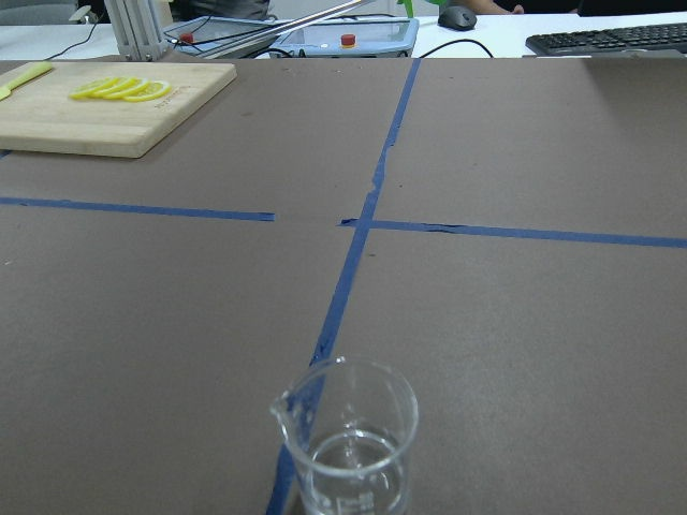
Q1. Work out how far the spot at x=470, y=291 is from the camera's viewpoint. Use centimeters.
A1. 31

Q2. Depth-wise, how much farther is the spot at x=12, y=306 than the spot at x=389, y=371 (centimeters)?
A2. 6

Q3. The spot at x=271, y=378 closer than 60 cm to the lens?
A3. Yes.

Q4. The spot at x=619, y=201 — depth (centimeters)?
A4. 38

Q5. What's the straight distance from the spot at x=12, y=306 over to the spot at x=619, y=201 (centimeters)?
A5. 44

